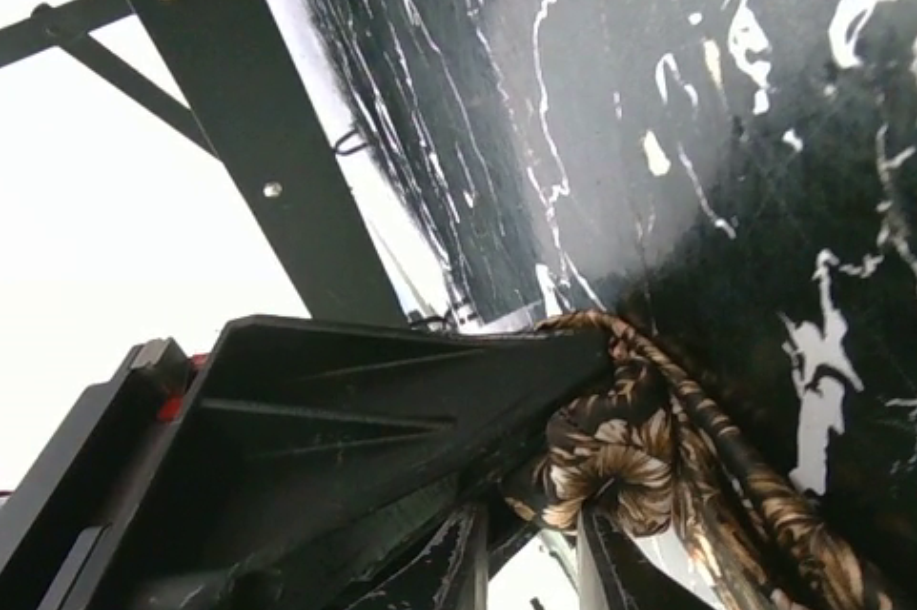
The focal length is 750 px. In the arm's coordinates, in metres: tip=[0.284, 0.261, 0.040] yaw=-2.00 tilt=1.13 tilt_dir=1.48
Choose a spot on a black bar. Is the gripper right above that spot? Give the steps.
Black bar: pixel (210, 23)
Spot straight below the gripper: (532, 511)
Gap right in the picture ≈ -0.271 m
Gap up in the picture ≈ -0.080 m (as if seen from straight overhead; perspective puts the point's pixel above the landing spot)
Picture right, in the arm's axes = (cos(yaw), sin(yaw)) = (cos(-2.00), sin(-2.00)) = (-0.416, -0.909)
Picture up, in the arm's axes = (-sin(yaw), cos(yaw)) = (0.909, -0.416)
Move = gap right × picture right + gap up × picture up = -0.271 × (-0.416, -0.909) + (-0.080) × (0.909, -0.416) = (0.040, 0.280) m
New position = tip + move = (0.284, 0.261) + (0.040, 0.280) = (0.324, 0.541) m
Distance to move = √(0.040² + 0.280²) = 0.283 m
Lined up (within 0.02 m)? 0.283 ≥ 0.02, so no
